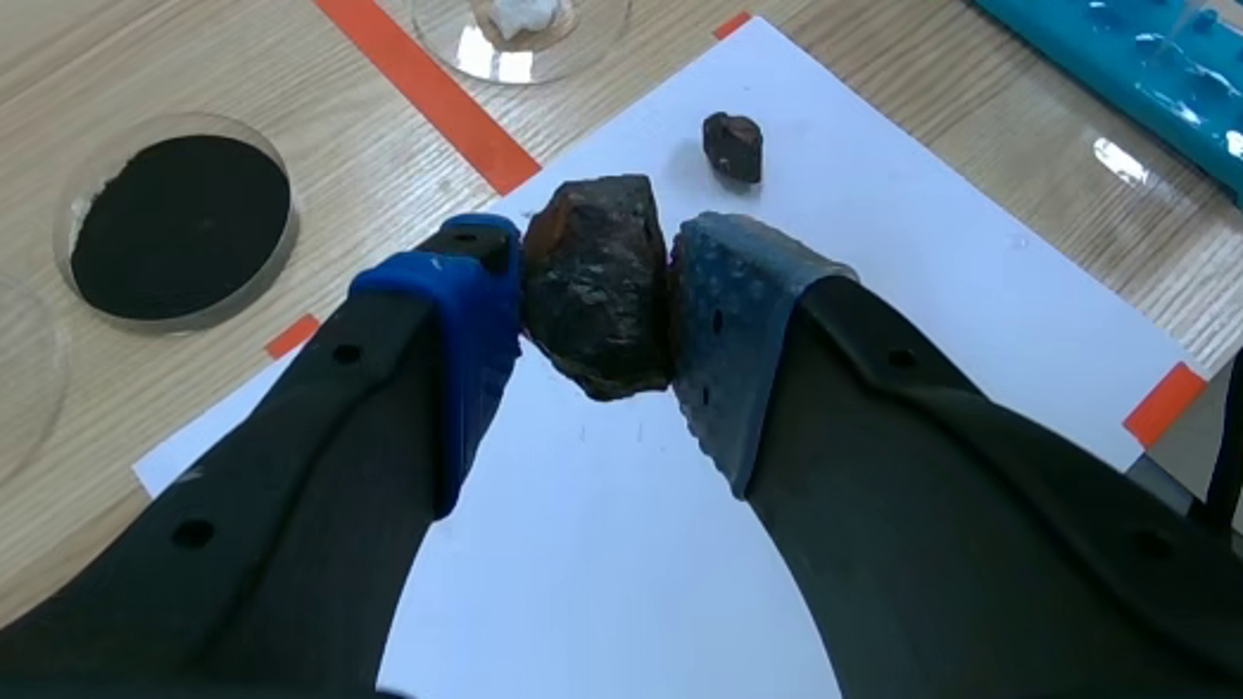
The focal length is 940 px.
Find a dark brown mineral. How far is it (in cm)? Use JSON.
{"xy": [595, 250], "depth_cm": 13.4}
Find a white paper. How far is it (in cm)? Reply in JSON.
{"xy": [607, 645], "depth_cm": 27.8}
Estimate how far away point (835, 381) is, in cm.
9.8
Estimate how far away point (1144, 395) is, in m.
0.310
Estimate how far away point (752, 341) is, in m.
0.113
